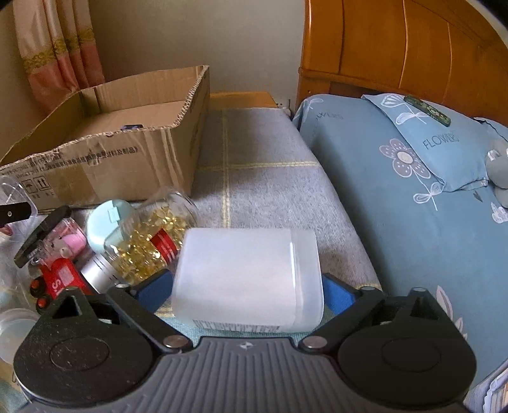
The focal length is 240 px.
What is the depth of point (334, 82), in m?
0.636
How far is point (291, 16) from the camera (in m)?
0.612
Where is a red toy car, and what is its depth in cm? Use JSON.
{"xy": [59, 284], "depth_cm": 12.8}
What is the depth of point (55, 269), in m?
0.137
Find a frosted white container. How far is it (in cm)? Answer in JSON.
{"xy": [248, 276], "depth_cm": 11.0}
